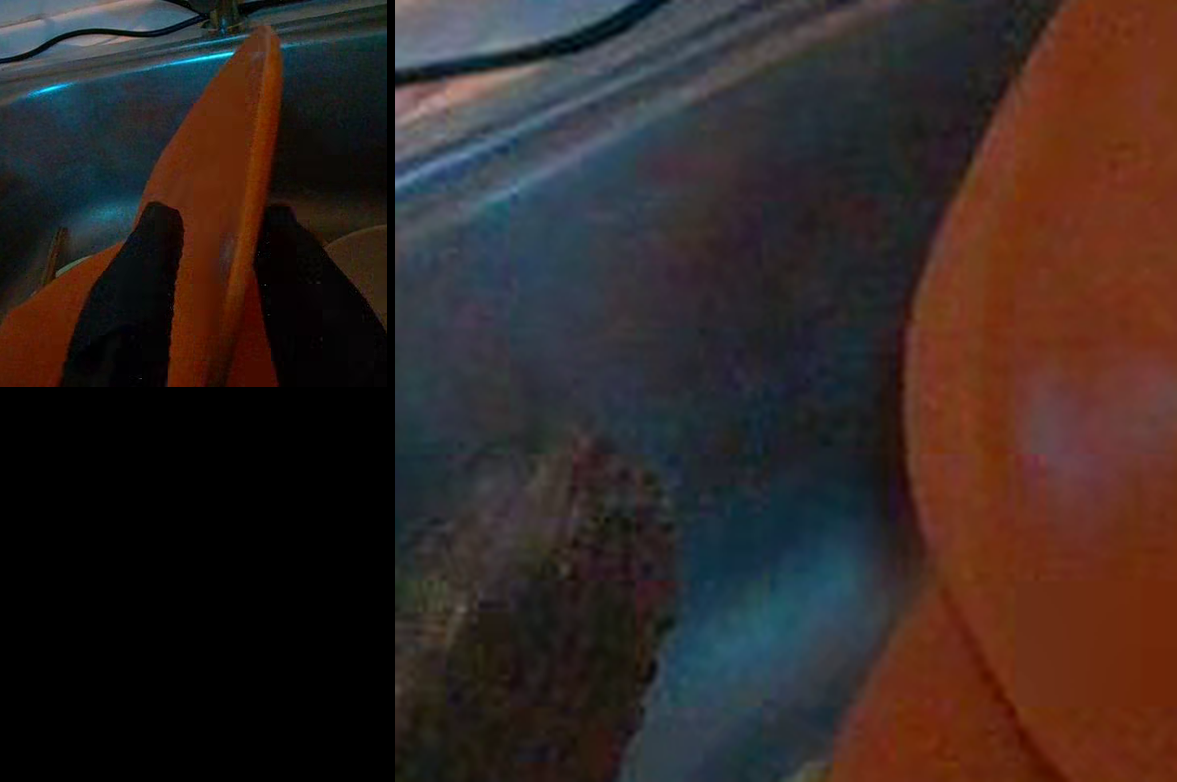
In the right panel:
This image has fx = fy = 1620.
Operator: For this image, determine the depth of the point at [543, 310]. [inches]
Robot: 17.1 inches
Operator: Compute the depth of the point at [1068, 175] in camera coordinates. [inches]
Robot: 14.4 inches
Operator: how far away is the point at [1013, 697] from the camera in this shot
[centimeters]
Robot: 34.8 centimeters
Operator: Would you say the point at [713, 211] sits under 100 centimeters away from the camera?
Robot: yes
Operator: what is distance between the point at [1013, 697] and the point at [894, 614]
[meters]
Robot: 0.117 meters
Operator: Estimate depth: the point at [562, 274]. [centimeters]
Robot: 43.5 centimeters
